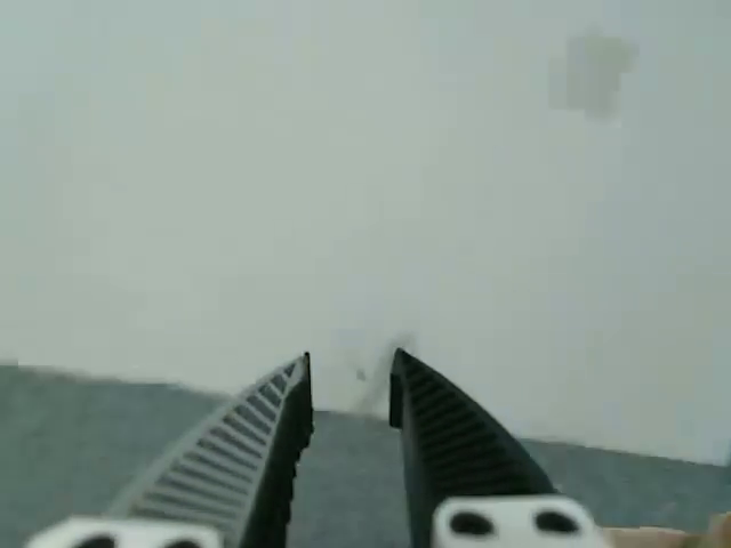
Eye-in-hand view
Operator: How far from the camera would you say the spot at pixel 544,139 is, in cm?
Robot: 39.9 cm
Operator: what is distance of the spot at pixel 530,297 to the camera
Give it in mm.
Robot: 482 mm
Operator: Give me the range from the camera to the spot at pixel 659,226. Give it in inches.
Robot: 17.3 in
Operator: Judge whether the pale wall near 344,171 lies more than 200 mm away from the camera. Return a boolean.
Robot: true
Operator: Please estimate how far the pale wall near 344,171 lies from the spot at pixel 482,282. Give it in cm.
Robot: 16.7 cm
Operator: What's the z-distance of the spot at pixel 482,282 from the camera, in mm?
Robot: 473 mm
